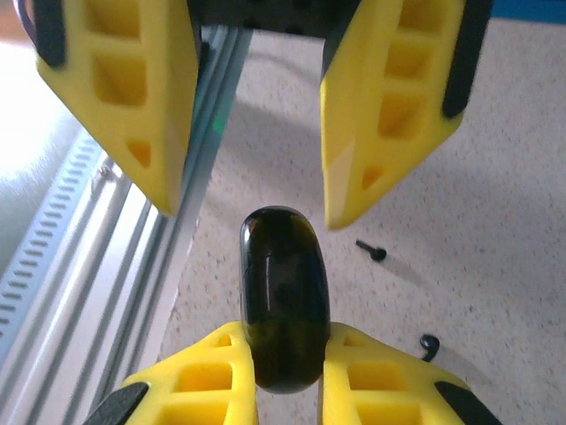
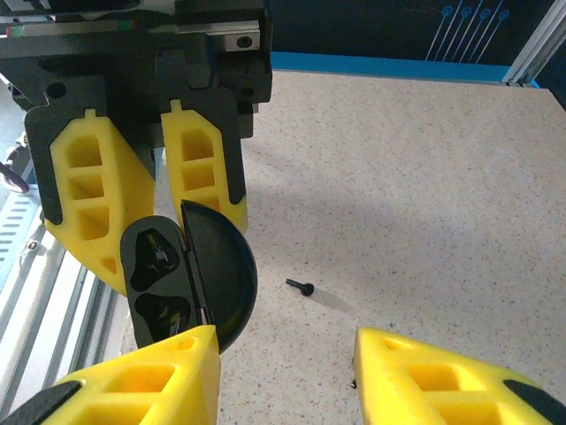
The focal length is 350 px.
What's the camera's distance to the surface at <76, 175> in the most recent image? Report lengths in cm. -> 11.2 cm.
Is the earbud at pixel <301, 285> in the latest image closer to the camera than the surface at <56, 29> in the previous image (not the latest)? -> No.
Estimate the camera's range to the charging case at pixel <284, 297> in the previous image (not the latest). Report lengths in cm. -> 7.7 cm.
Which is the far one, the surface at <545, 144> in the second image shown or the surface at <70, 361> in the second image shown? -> The surface at <545, 144> in the second image shown.
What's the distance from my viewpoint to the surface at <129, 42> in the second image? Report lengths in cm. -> 11.6 cm.
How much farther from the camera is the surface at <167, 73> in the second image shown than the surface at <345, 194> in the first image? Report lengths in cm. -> 3.2 cm.
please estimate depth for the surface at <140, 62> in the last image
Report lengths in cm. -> 11.9 cm.
